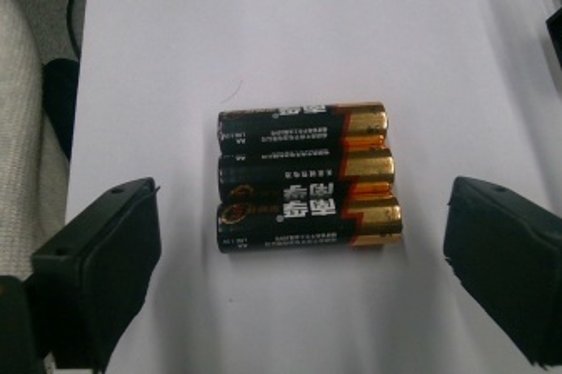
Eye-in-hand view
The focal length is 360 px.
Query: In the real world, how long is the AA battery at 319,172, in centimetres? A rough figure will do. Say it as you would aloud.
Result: Five centimetres.
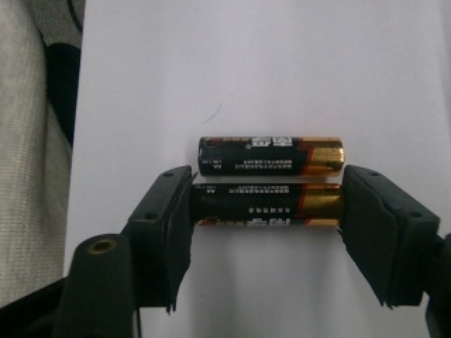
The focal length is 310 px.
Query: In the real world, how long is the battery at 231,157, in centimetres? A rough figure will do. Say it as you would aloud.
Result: Five centimetres.
